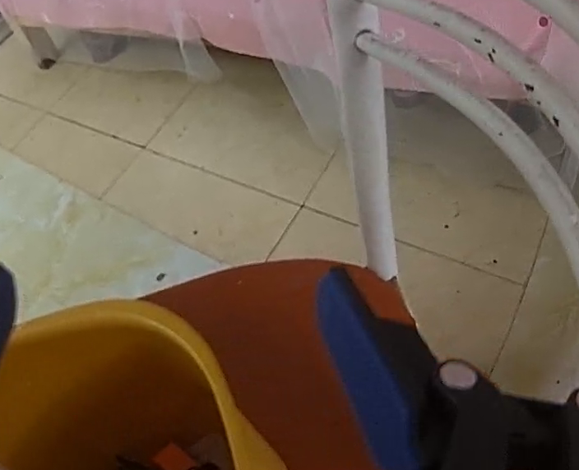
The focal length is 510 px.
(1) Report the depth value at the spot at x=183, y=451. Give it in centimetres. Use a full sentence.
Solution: Seen from the camera, the spot at x=183, y=451 lies at a depth of 39.9cm.
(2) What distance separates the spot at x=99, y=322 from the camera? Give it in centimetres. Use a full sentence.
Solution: Relative to the camera, the spot at x=99, y=322 sits at a depth of 26.9cm.
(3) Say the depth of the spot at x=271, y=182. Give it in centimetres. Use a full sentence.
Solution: The depth of the spot at x=271, y=182 is 113.7cm.
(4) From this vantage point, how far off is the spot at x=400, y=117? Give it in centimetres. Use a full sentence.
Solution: The spot at x=400, y=117 has a depth from the camera of 110.6cm.
